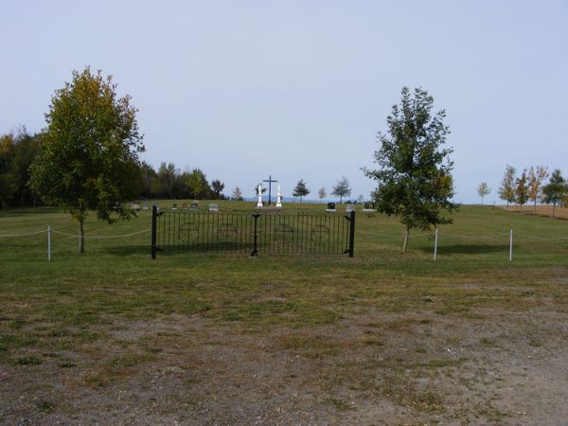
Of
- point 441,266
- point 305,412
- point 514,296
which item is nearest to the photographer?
point 305,412

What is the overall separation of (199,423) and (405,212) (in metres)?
16.2

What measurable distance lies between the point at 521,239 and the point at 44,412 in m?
26.2

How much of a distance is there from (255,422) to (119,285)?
7.40 m

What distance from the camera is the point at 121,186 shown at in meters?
18.3

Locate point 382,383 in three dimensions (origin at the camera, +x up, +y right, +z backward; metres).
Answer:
(-1.63, 0.95, -5.05)

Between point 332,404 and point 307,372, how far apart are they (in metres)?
0.86

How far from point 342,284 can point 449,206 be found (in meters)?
9.99

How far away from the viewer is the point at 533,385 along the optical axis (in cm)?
508

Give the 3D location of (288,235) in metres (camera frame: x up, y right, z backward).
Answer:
(-1.11, 0.21, -26.33)

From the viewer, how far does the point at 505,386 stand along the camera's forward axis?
16.5 feet

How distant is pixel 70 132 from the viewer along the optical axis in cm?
1755

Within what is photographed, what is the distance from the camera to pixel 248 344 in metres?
6.43

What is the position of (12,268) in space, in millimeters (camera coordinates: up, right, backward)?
(-1376, -6741, -13109)

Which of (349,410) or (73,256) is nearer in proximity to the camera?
(349,410)

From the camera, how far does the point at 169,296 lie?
9.64 meters

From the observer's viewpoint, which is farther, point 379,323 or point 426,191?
point 426,191

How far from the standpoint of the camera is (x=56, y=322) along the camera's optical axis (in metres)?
7.30

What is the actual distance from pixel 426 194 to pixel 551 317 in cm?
1158

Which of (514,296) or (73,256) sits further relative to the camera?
(73,256)

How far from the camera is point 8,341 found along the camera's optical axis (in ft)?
20.5

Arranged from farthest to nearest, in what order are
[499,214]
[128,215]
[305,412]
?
1. [499,214]
2. [128,215]
3. [305,412]

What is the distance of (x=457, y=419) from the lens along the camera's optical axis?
423 cm
